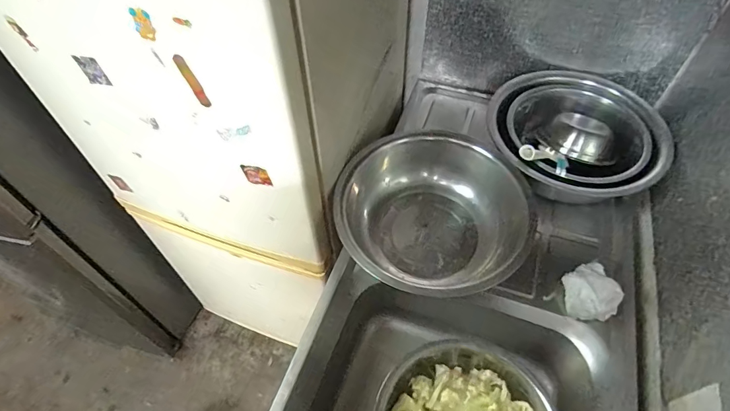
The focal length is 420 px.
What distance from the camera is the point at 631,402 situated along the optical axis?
60.5 cm

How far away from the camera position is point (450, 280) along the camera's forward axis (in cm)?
72.2

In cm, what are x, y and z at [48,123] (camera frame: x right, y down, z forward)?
(-72.6, -18.7, 95.2)

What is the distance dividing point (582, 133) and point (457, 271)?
1.298ft

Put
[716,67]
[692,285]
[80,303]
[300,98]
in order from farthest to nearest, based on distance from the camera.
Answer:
1. [80,303]
2. [716,67]
3. [692,285]
4. [300,98]

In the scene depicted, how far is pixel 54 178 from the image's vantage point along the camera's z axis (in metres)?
1.035

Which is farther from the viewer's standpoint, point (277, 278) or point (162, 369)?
point (162, 369)

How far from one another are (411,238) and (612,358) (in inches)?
14.79

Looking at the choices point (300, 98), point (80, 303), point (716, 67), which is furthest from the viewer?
point (80, 303)

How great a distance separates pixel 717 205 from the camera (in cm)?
61.7

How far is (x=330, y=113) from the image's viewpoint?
0.720 m

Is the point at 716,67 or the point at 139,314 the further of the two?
the point at 139,314

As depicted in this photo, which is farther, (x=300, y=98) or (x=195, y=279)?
(x=195, y=279)

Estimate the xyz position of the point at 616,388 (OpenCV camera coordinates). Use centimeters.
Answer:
(38.0, 27.6, 62.6)

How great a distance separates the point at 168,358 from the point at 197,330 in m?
0.126

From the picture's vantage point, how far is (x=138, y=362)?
145.9cm

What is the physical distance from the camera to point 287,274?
1225 mm

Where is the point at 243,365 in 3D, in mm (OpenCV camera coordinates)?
(-419, 550, 1428)

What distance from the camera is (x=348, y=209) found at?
0.754 metres

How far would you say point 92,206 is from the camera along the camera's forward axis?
1161 millimetres

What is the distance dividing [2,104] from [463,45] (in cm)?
98.2

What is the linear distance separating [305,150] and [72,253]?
101.6cm

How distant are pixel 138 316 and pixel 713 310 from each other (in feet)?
5.059
